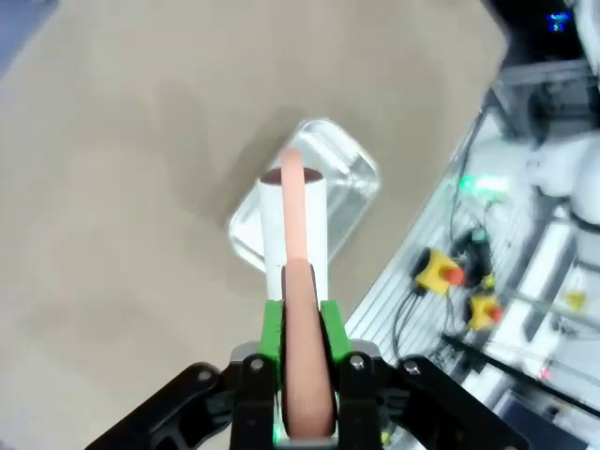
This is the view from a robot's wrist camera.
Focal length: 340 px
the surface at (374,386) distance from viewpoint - 9.4 cm
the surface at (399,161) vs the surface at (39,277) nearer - the surface at (39,277)
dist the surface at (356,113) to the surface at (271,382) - 42.4 cm
